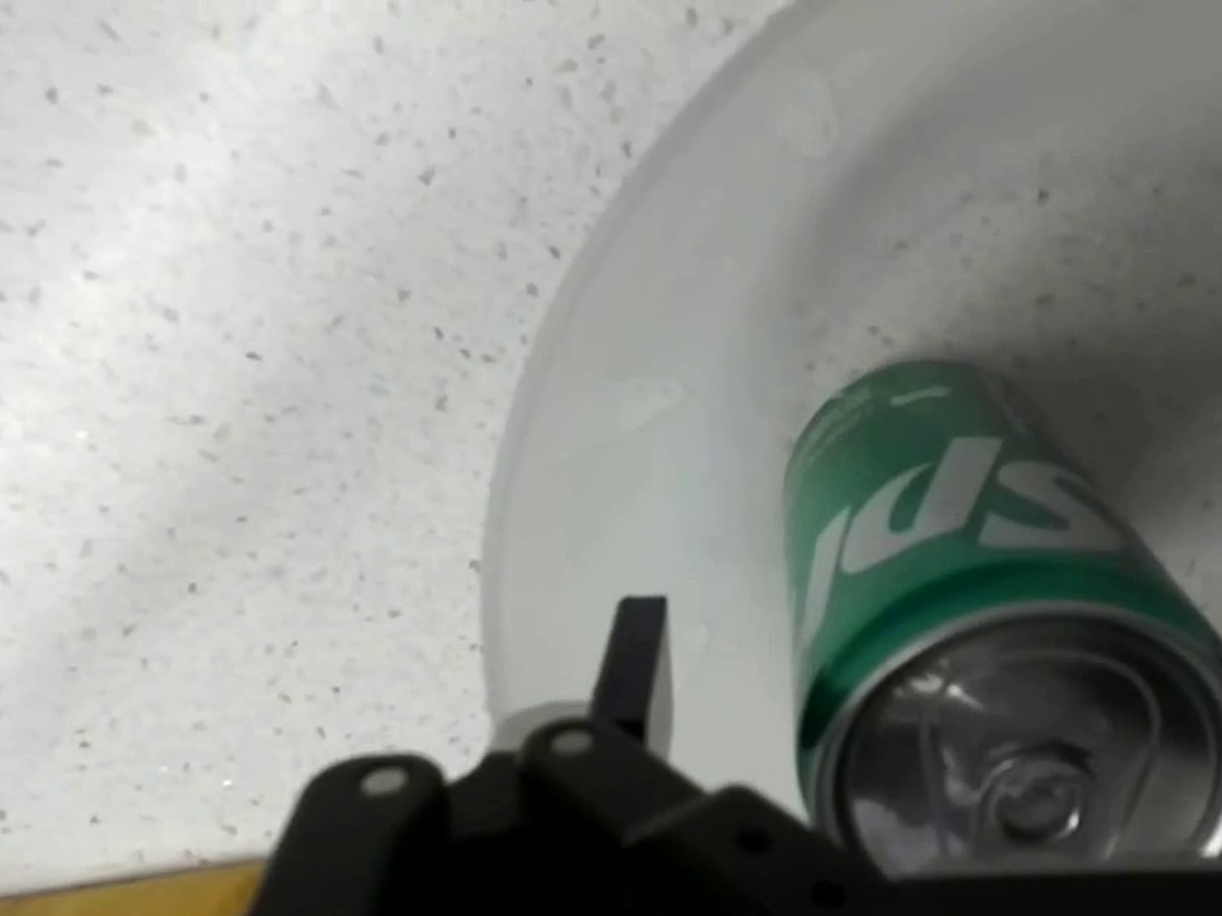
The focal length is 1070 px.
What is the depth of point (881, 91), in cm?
19.5
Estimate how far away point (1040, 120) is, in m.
0.194
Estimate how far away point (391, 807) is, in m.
0.104
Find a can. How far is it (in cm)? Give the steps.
Pixel: (1027, 733)
Edges: (794, 625), (1191, 604)
Size in the image = sqrt((1191 - 794)^2 + (625 - 604)^2) = 398 px
Real size: about 4.9 cm
Depth = focal length * real size / size in the image = 1070 * 4.9 / 398 = 13.2 cm
